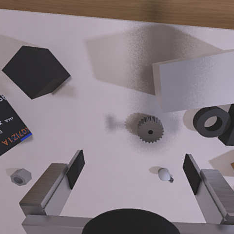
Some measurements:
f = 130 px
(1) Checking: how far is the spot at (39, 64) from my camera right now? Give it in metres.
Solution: Close to 0.196 metres.
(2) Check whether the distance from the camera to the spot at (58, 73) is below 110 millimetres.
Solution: No
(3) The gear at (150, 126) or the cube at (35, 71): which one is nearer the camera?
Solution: The cube is closest.
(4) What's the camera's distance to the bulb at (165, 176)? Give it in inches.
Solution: I'd say 11.1 inches.
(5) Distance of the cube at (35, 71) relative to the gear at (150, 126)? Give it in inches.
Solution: Roughly 8.0 inches in a straight line.
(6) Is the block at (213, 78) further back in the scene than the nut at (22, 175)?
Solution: No
